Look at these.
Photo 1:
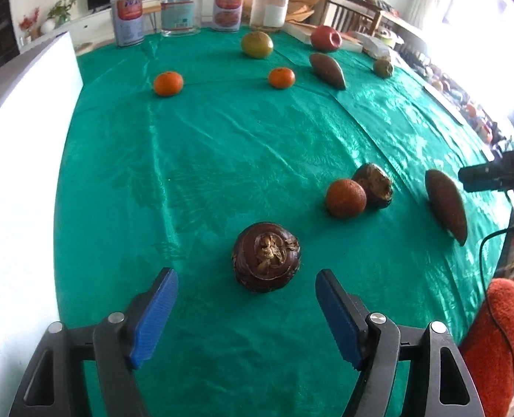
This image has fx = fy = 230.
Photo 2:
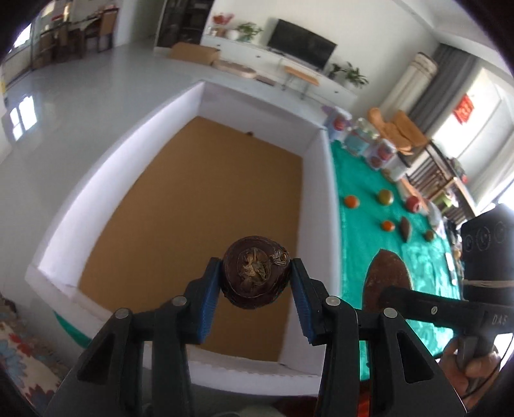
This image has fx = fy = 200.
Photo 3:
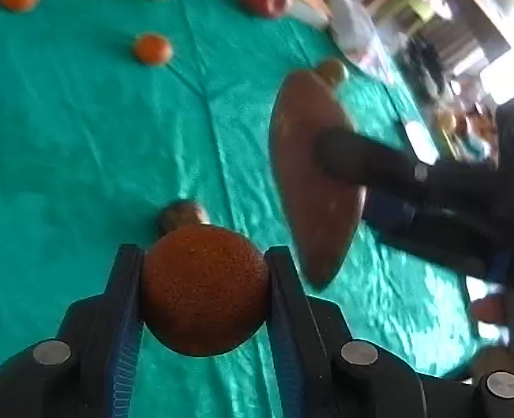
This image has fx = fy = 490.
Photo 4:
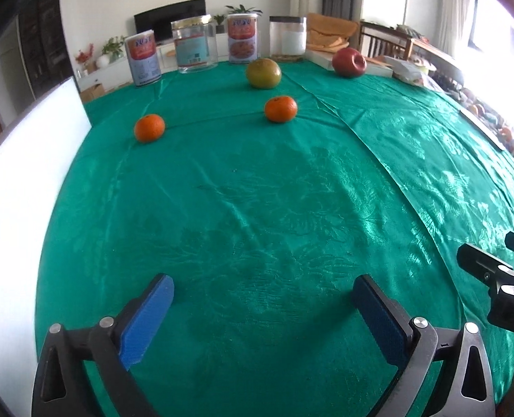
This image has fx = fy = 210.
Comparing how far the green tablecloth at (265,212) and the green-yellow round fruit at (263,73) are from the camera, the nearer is the green tablecloth.
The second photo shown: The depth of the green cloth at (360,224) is 0.431 m.
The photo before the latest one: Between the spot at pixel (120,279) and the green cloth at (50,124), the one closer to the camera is the spot at pixel (120,279).
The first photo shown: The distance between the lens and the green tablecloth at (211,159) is 0.187 m.
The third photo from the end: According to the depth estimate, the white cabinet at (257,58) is 2.115 m from the camera.
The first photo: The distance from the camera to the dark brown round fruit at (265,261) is 0.123 m.
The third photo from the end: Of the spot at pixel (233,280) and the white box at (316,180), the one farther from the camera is the white box at (316,180).
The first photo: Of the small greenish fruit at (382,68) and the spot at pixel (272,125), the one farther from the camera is the small greenish fruit at (382,68).
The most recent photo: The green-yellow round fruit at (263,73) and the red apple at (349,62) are 0.194 m apart.
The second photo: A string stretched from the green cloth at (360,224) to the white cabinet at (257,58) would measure 2.735 m.
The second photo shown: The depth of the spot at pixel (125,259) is 0.218 m.
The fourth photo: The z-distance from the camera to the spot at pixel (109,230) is 0.135 m.
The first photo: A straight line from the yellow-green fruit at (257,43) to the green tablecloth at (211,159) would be 0.244 m long.
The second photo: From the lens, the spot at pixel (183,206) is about 0.295 m away.
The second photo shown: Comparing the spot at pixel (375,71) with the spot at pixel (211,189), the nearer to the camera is the spot at pixel (211,189).
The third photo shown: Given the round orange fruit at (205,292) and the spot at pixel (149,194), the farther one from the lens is the spot at pixel (149,194).
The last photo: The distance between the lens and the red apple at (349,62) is 0.307 m.
